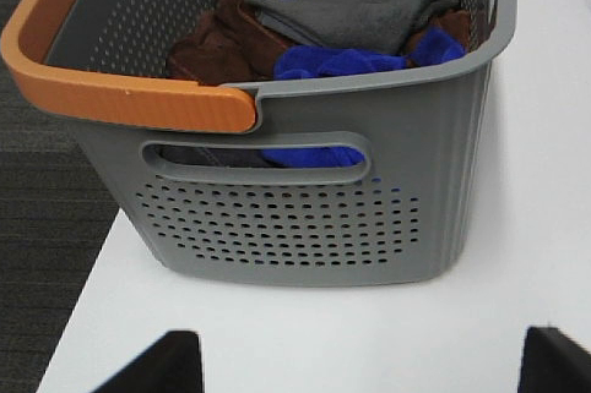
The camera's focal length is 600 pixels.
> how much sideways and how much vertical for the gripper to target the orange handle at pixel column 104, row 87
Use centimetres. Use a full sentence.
Getting the TCP in line with the orange handle at pixel column 104, row 87 takes 11.4 cm left and 2.7 cm up.
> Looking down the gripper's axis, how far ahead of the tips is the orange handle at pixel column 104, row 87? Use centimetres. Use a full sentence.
Along the gripper's pointing direction, the orange handle at pixel column 104, row 87 lies ahead of the fingertips by 18.1 cm.
